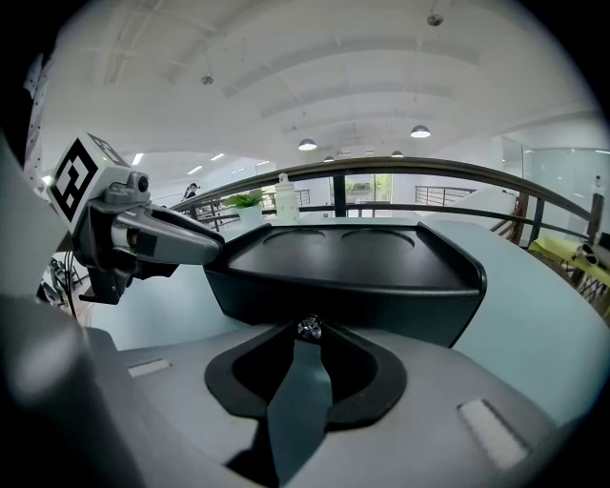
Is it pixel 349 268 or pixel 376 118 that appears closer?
pixel 349 268

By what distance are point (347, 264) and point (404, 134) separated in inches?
283.75

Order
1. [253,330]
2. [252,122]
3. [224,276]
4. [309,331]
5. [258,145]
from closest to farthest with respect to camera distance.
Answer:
[253,330] < [309,331] < [224,276] < [252,122] < [258,145]

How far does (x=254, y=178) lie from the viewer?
886 mm

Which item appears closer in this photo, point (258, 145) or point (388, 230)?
point (388, 230)

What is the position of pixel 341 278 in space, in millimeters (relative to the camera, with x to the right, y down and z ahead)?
(25, 24, 98)

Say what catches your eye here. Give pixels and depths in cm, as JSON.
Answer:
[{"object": "small shiny knob", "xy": [308, 329], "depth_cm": 10.4}]

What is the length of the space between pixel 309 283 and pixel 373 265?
0.053 meters

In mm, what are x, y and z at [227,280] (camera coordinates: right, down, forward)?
(-80, 36, 135)

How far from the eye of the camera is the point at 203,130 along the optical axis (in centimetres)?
254.9

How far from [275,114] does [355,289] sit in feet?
17.030

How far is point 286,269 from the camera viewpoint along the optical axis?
0.386 feet

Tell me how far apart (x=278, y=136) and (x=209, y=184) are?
12.473 feet

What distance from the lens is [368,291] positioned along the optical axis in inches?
3.33

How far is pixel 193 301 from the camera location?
0.663 ft

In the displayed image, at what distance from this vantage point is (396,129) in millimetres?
3991

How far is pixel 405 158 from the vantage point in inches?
21.04

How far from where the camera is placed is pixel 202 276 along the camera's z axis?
0.914 feet
